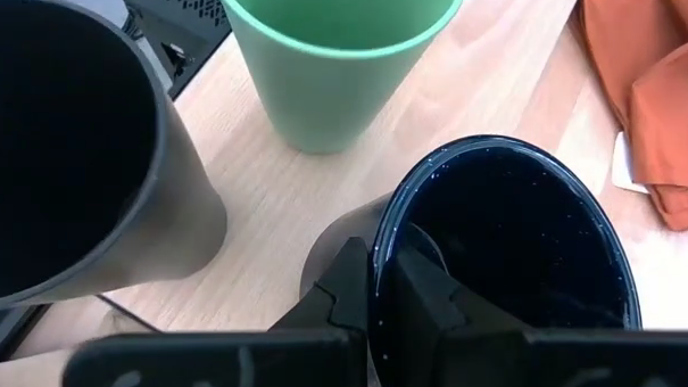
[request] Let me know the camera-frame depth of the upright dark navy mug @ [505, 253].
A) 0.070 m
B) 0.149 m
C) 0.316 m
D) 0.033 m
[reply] B)
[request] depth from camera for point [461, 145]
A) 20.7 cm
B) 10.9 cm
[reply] B)
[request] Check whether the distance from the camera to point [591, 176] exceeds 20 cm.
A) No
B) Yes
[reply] B)
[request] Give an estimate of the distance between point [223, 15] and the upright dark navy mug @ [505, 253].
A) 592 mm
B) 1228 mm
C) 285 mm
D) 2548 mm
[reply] A)
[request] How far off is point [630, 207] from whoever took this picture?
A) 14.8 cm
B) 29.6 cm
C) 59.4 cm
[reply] B)
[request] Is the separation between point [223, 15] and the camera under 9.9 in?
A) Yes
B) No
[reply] B)
